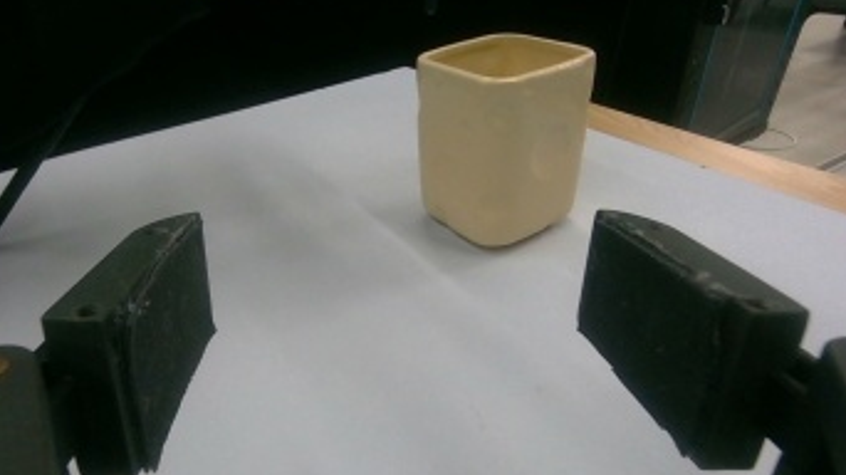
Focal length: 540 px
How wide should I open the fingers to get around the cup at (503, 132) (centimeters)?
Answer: 10
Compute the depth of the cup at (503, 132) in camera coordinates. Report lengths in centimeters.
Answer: 29
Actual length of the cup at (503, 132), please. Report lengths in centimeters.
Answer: 14
